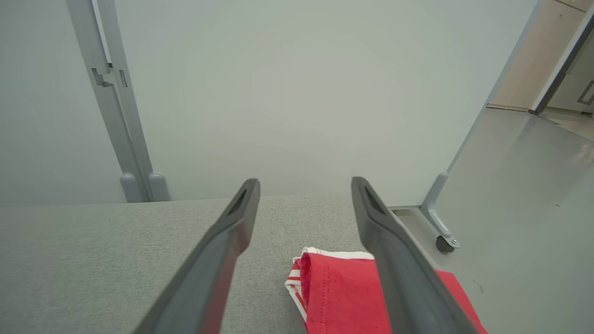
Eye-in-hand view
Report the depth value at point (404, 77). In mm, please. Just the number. 605
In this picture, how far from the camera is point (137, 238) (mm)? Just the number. 294
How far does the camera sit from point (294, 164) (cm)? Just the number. 68.4
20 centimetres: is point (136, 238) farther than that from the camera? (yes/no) yes
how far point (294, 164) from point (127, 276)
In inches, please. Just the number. 19.3
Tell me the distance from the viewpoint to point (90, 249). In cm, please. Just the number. 26.9
